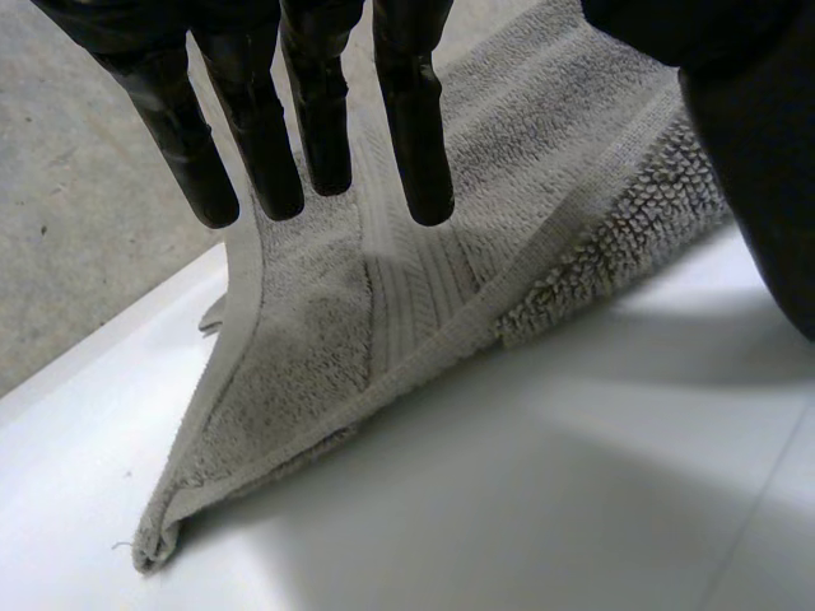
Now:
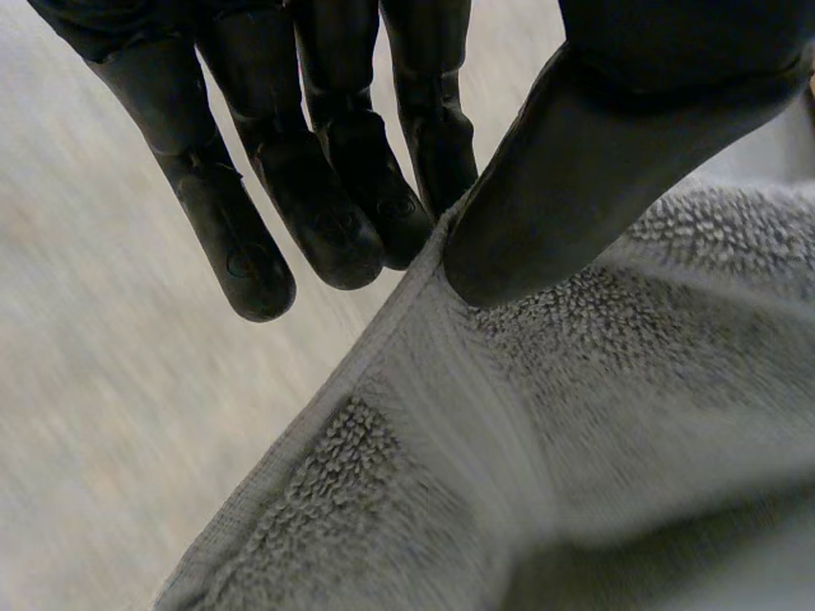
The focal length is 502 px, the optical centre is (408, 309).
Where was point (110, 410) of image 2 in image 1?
out of view
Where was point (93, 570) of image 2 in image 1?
out of view
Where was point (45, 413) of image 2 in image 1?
out of view
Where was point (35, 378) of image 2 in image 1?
out of view
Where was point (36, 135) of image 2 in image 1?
out of view
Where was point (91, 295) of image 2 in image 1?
out of view
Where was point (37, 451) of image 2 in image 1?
out of view
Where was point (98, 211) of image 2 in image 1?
out of view
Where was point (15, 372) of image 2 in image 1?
out of view
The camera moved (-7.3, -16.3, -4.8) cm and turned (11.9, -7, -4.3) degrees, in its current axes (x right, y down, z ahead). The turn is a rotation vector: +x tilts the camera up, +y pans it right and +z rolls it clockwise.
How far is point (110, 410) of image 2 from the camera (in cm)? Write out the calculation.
Match in image 1: out of view, so can't triangulate
Depth by eye: about 50.3 cm
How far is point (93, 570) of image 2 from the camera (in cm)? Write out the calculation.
Match in image 1: out of view, so can't triangulate
Depth by eye: about 49.2 cm
